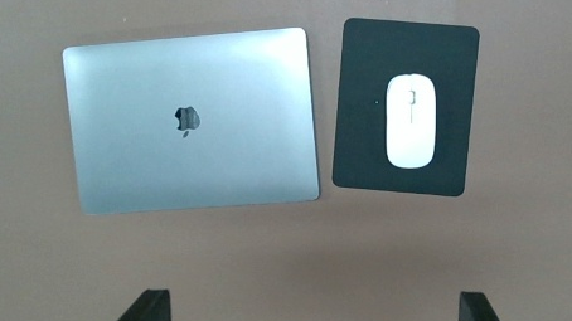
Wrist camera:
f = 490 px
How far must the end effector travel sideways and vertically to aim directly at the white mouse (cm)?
Lining the jaws up with the white mouse requires a translation of 8.5 centimeters to the right and 5.8 centimeters up.
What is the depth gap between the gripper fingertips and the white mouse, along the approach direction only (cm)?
Projected onto the approach axis, the distance from the fingertips to the white mouse comes to 41.6 centimeters.
